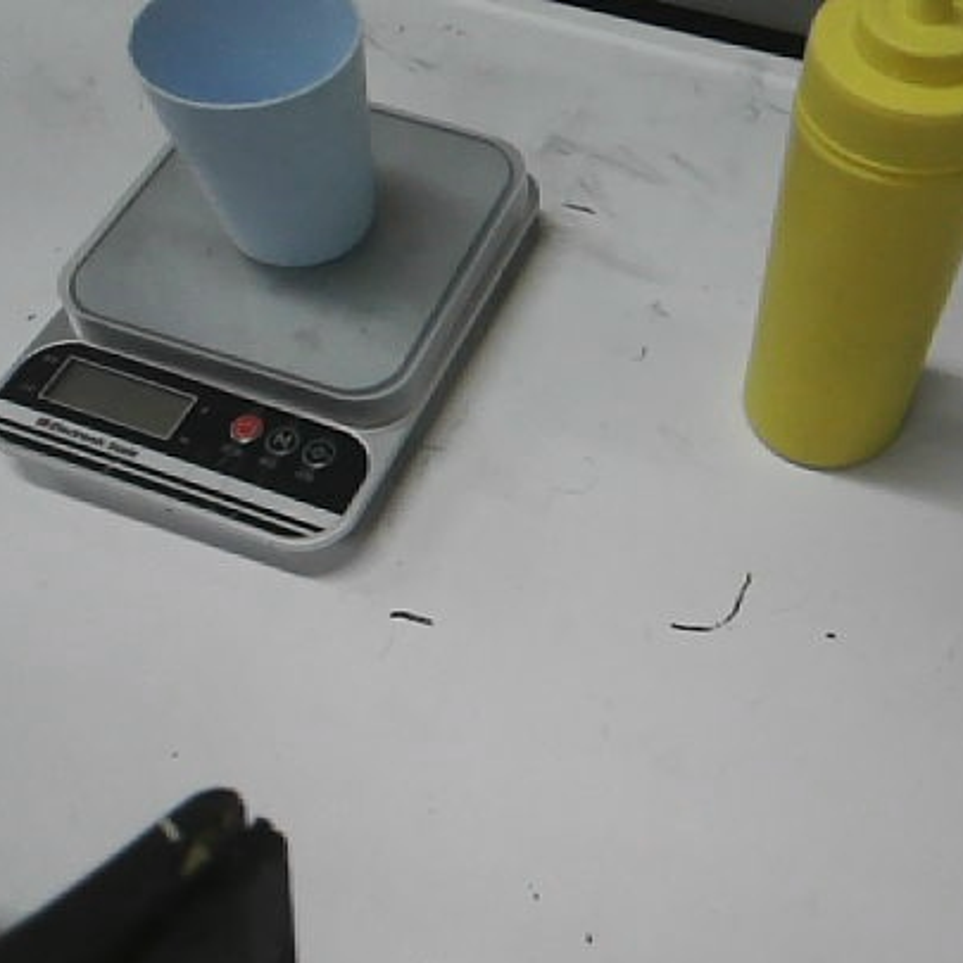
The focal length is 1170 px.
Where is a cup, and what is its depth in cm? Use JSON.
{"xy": [253, 82], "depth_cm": 42.3}
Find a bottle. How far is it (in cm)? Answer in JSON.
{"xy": [909, 89], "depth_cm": 31.6}
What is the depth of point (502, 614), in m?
0.42
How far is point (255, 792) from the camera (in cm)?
37.9
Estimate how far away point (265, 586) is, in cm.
41.9
